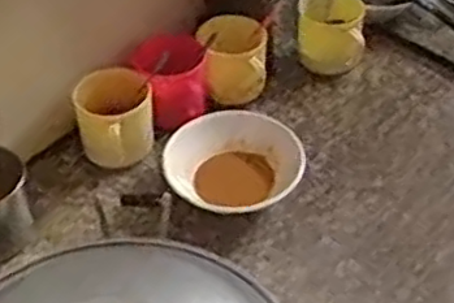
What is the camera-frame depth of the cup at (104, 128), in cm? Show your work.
Opposite edges: (112, 66), (112, 169)
True span parallel to the image plane ≈ 13.0 cm
Span in the image = 169 - 66 = 103 px
Focal length ≈ 820 px
Distance = focal length × true span / span in the image = 820 × 13.0 / 103 = 103.5 cm
